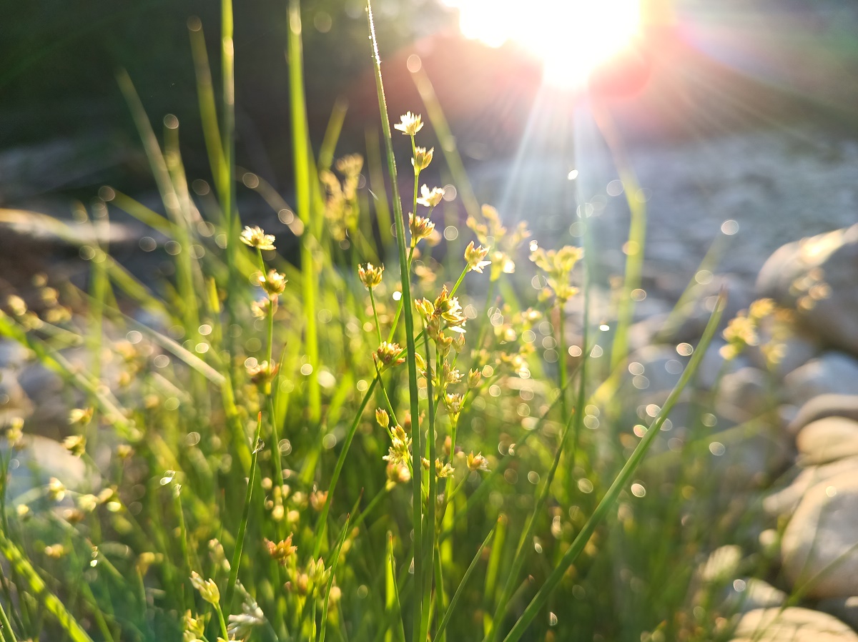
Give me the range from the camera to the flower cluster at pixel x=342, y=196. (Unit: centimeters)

About 28.1 centimeters.

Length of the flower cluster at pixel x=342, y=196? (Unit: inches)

1.3 inches.

